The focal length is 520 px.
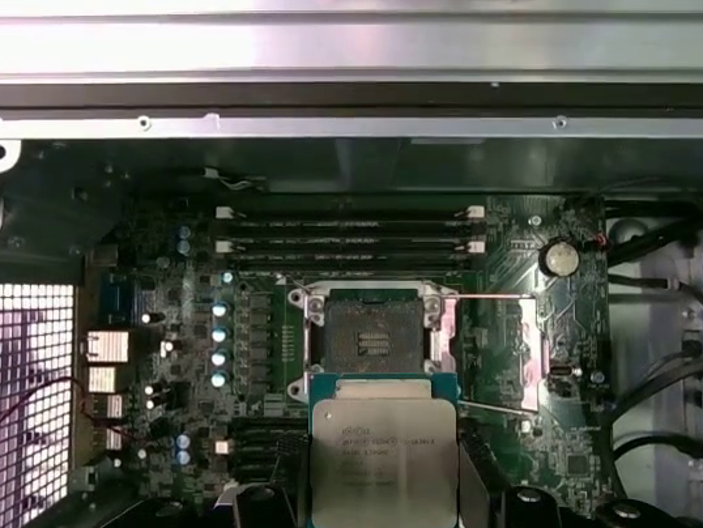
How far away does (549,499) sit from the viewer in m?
0.107

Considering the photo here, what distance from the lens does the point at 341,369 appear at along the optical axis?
12.17 inches

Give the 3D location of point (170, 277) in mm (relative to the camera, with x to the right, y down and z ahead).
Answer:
(-111, 8, 317)

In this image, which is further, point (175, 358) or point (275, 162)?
point (175, 358)

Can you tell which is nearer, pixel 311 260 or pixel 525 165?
pixel 525 165

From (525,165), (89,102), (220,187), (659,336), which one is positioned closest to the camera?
(89,102)

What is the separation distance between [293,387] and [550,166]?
189 millimetres

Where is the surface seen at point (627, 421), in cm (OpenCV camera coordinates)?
(17.3, 9.9, 32.4)

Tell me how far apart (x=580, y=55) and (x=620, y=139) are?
206mm

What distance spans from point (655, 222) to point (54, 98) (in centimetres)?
33.8

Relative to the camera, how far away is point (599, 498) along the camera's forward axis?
1.012ft

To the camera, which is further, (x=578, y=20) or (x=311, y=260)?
(x=578, y=20)

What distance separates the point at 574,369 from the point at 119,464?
0.270 meters

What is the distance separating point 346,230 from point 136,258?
5.13 inches

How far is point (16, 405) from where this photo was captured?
23.2cm

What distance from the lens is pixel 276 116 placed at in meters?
0.169

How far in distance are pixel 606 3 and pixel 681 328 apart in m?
0.220

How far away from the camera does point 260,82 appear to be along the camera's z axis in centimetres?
16.9

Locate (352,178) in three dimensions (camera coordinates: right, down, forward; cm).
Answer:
(0.0, -4.8, 28.7)

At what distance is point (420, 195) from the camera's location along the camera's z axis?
316 mm

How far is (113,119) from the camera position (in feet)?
0.554

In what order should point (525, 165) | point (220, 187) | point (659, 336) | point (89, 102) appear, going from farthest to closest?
1. point (659, 336)
2. point (220, 187)
3. point (525, 165)
4. point (89, 102)

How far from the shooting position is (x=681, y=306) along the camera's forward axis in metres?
0.327
